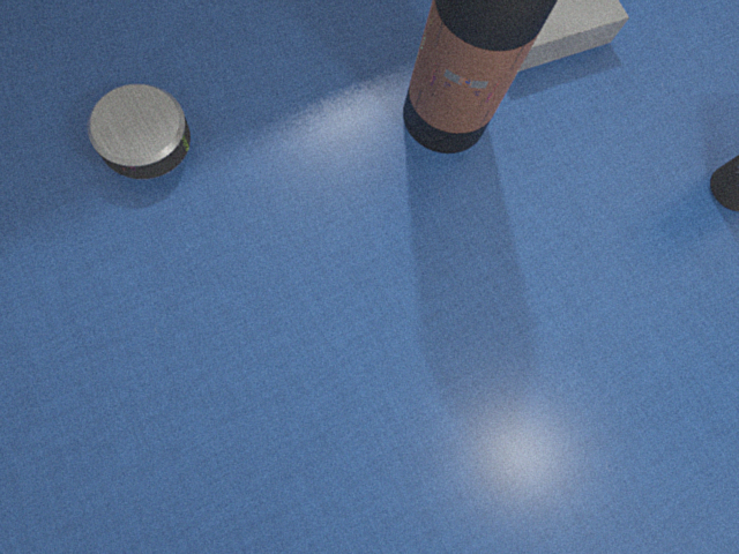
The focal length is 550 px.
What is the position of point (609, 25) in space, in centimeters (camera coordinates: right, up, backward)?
(25.3, 26.6, -58.6)

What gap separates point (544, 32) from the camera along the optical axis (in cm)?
56.9

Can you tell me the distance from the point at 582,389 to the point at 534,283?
0.107 m

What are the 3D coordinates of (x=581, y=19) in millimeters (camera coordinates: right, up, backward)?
(221, 270, -579)

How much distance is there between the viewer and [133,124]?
1.636 feet

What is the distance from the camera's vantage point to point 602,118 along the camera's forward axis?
594 mm

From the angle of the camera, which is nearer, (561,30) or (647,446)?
(647,446)

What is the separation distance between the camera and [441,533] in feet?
1.510

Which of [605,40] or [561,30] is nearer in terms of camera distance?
[561,30]

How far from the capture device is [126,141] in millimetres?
493

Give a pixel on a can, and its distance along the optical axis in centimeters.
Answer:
(139, 130), 49.7 centimeters

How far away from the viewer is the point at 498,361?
0.507m

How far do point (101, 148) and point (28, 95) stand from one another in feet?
0.392

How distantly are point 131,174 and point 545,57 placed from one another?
440 millimetres

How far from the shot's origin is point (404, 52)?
59.2 centimetres

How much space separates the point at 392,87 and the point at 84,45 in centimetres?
31.2

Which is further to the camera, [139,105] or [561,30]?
[561,30]

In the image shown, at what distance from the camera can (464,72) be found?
0.442m
